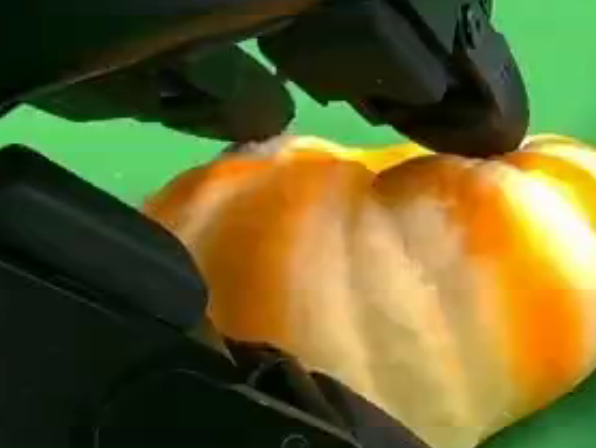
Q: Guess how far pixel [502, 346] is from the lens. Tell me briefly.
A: Somewhere near 14.0 cm.
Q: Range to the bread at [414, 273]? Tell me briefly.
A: 14.2 cm.
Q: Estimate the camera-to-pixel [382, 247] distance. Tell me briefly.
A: The camera is 14.3 cm from pixel [382, 247].
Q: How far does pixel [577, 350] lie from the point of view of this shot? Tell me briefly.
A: It's 14.5 cm away.
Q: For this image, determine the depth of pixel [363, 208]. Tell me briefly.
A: About 14.6 cm.
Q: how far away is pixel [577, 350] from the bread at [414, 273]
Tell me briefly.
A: It's about 3.2 cm.
